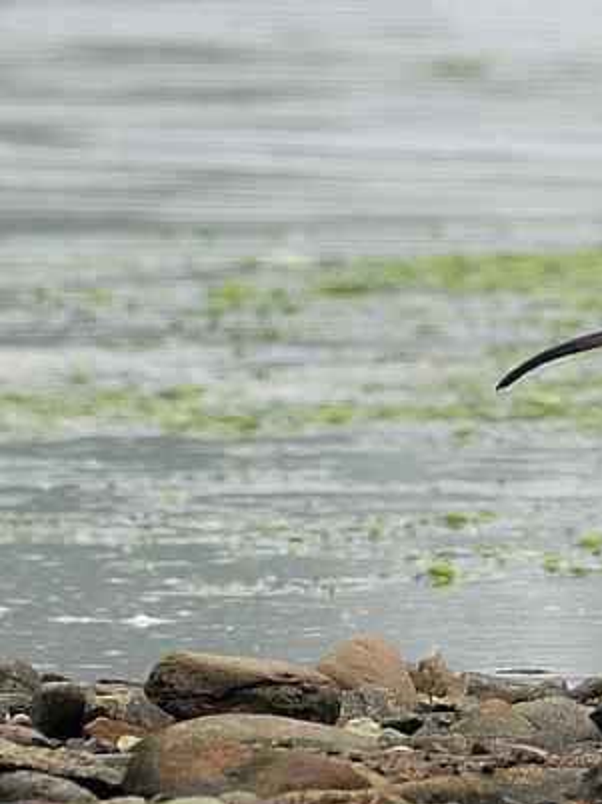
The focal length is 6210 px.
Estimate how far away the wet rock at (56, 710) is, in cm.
1739.1
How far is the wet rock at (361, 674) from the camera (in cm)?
1907.8
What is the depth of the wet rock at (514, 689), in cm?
1948.4
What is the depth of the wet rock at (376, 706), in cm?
1845.3
